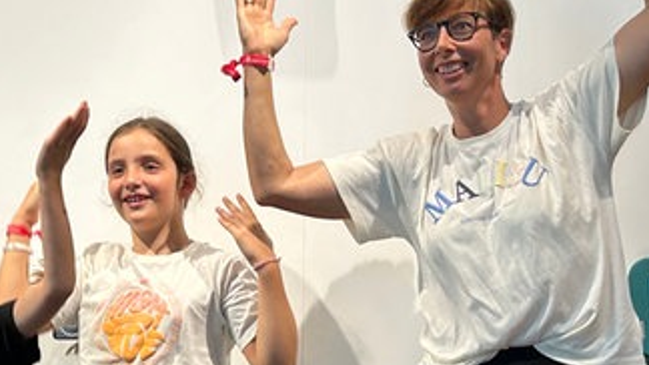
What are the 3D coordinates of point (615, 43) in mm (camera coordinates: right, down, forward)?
(577, -276, 2587)

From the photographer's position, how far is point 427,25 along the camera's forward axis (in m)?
2.67

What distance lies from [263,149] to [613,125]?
711 mm

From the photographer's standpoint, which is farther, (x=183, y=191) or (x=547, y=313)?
(x=183, y=191)

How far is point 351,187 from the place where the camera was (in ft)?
8.99

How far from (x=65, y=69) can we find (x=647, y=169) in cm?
152

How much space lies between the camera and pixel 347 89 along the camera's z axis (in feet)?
10.7

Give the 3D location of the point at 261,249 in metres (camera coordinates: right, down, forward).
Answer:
(-0.14, 0.14, 2.69)

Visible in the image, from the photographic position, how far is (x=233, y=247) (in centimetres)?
322

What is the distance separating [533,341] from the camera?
2469 millimetres

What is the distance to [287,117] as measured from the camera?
325 centimetres

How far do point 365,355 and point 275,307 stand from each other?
0.57 meters

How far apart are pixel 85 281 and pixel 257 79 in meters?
0.66

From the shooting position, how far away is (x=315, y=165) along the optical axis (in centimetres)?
277

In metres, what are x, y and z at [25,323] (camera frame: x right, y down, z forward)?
(-0.58, 0.27, 2.38)

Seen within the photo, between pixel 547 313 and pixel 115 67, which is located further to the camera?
pixel 115 67

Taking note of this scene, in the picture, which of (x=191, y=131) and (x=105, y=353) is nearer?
(x=105, y=353)

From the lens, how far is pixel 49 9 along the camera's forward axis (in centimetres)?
336

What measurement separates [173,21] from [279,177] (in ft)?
2.80

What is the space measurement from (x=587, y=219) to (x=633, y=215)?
27.5 inches

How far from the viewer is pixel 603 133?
8.58ft
